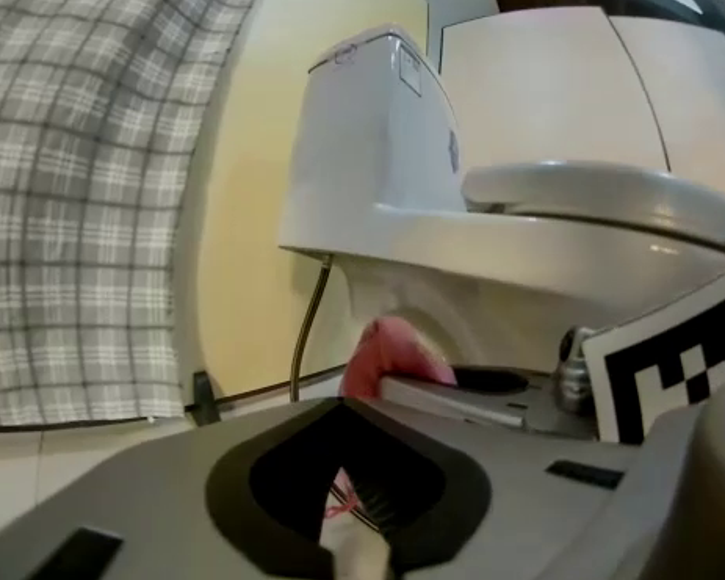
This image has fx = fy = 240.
[request] I'm checking: the spot at pixel (x=169, y=312) further than 24 in from the camera?
[reply] no
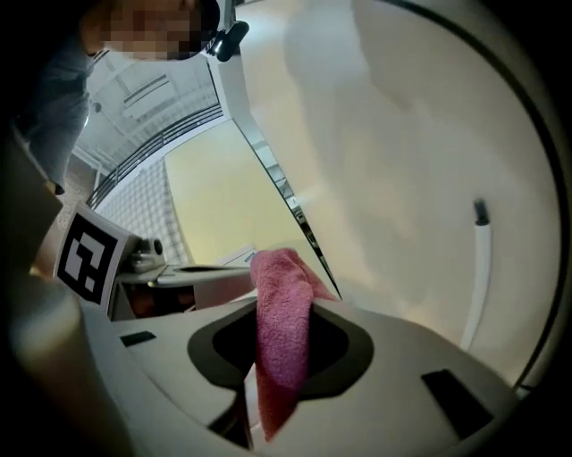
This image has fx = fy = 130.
[request] I'm checking: the cloth at (x=284, y=330) further than 4.6 in from the camera?
[reply] no
